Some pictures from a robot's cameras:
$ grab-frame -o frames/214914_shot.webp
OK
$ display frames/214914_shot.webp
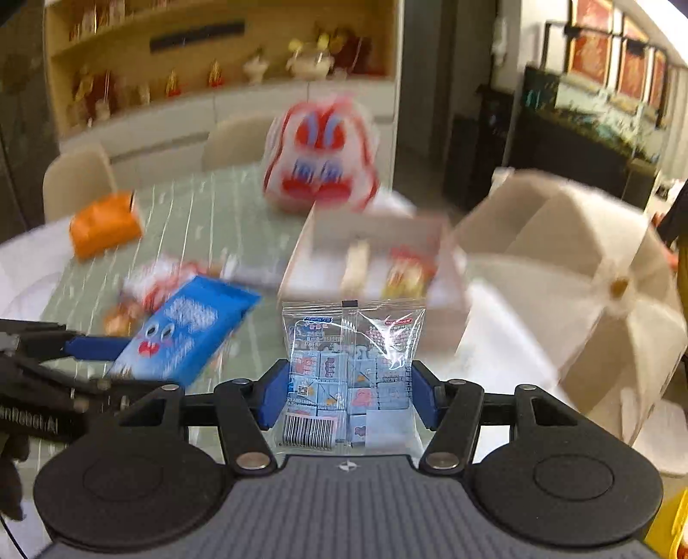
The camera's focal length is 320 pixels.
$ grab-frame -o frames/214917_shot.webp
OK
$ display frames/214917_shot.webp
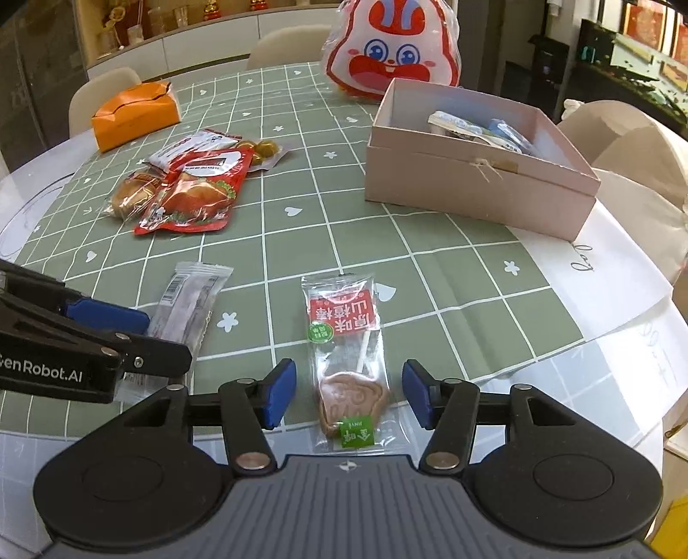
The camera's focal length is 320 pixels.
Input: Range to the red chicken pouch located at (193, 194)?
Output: ~25.4 cm
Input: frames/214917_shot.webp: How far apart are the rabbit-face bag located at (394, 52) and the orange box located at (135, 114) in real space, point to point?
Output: ~41.5 cm
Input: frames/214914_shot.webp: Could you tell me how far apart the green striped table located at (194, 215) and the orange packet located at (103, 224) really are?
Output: ~18.9 cm
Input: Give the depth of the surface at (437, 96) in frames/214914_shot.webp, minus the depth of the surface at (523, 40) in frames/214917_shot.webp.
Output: 89.6 cm
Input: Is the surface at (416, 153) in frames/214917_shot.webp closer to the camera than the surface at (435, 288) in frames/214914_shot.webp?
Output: yes
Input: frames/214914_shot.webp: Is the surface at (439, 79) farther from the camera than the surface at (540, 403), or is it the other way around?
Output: the surface at (439, 79)
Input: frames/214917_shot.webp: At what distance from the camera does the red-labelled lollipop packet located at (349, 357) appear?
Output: ~14.3 cm
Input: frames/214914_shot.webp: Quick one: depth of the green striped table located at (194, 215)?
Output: ~57.5 cm
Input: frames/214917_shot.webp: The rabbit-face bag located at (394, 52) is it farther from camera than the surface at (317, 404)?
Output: yes
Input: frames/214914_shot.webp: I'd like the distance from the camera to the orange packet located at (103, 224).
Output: ~46.0 cm
